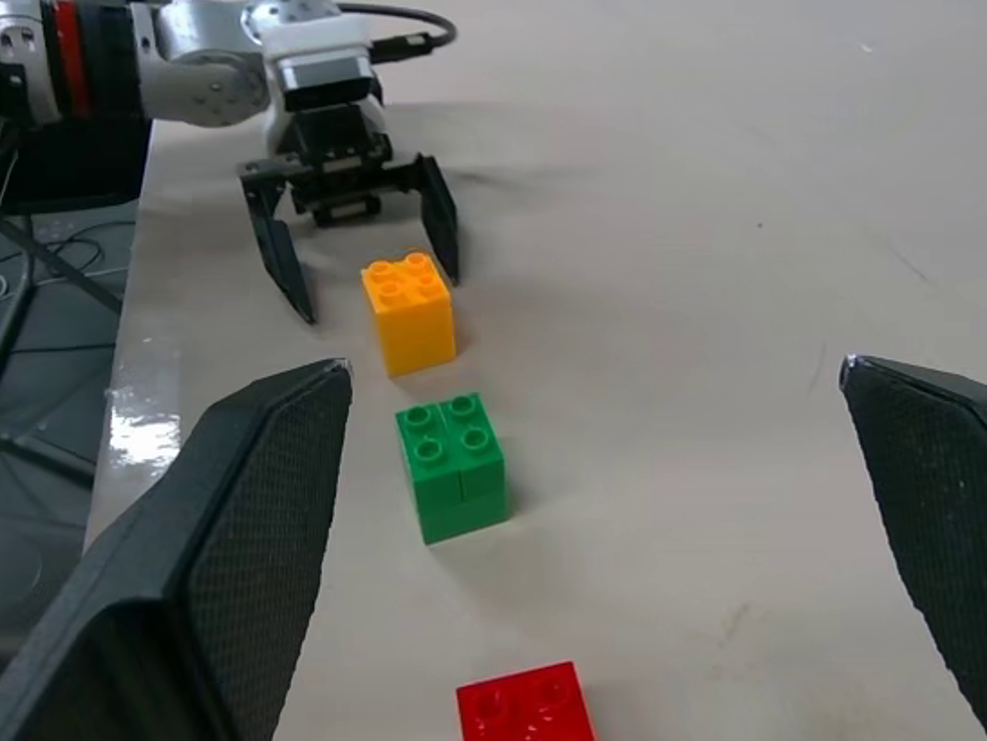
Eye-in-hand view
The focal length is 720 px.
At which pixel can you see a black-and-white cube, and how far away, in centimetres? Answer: This photo doesn't show any black-and-white cube.
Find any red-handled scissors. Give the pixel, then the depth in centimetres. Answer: I'd need a view that shows the red-handled scissors, and this one doesn't.
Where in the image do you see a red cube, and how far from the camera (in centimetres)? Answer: (526, 709), 16.9 centimeters
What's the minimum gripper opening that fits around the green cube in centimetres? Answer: 3.0 centimeters.
